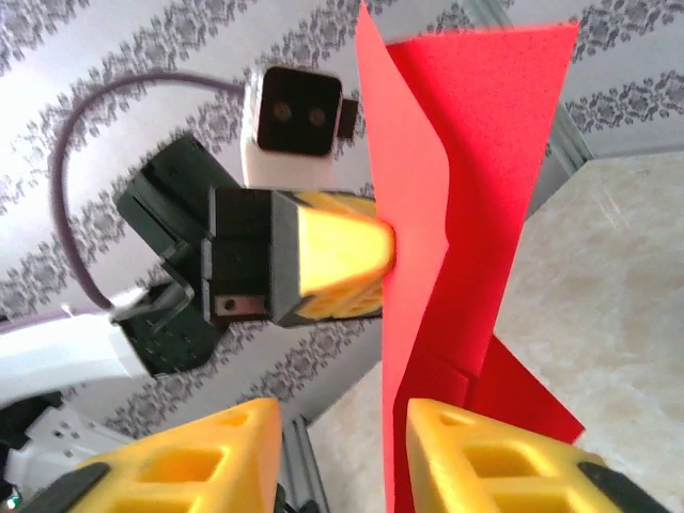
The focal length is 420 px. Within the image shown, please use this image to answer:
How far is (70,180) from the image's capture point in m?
0.634

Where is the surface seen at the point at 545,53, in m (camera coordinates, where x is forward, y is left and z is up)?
(0.108, -0.053, 0.054)

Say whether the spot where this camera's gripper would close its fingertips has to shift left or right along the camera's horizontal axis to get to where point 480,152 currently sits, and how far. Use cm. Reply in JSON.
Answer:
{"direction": "right", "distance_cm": 3.8}

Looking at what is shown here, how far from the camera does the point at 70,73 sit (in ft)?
2.011

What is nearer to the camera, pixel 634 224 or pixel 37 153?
pixel 634 224

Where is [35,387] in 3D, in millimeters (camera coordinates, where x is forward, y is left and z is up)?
(338, 249, -103)

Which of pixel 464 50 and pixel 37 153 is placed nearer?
pixel 464 50

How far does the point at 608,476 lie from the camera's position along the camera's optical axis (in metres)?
0.061

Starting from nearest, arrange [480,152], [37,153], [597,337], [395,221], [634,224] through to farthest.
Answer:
1. [480,152]
2. [395,221]
3. [597,337]
4. [634,224]
5. [37,153]

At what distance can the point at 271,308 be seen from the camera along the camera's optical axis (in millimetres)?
195

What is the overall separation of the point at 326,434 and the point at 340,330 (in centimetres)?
18.2

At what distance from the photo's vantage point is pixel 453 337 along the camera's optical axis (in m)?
0.124

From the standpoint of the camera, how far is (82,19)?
23.91 inches

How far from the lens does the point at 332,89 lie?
20.9 centimetres

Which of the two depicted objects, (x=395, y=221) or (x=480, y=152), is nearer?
(x=480, y=152)

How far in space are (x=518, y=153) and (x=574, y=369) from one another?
0.417m

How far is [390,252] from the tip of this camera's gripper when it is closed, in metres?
0.067

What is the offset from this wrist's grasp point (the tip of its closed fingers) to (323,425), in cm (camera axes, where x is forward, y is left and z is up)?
(60.3, 3.2, -23.8)

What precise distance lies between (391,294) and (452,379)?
0.037 metres

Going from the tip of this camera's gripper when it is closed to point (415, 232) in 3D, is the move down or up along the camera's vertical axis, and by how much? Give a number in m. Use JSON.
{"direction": "up", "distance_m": 0.044}

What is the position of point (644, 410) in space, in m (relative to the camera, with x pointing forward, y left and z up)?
(0.365, -0.266, -0.132)

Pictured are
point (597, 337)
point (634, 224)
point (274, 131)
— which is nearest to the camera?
point (274, 131)

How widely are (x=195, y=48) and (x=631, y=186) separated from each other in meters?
0.695

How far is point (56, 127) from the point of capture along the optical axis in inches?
24.38

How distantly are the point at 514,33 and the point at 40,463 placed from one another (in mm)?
475

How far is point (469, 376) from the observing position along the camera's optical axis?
12.3 cm

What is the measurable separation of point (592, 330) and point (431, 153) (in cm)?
45.0
